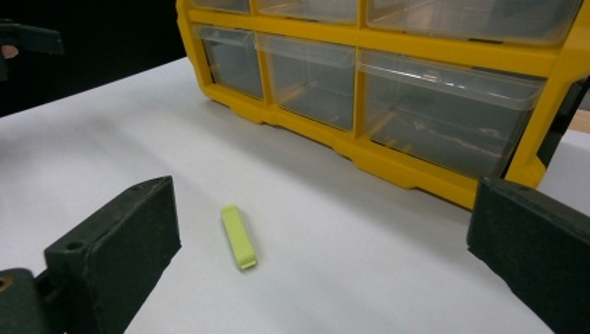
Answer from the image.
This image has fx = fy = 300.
How far back from the lens is the organizer at pixel (388, 89)? Answer: 234 millimeters.
How far away does point (292, 54) sit from the point where this was shot? Answer: 272 millimeters.
How much larger is the depth of point (208, 256) than that of point (546, 297)? Answer: 146 millimeters.
Relative to point (114, 82), how far back does point (66, 81) sit? Answer: 597 millimeters.
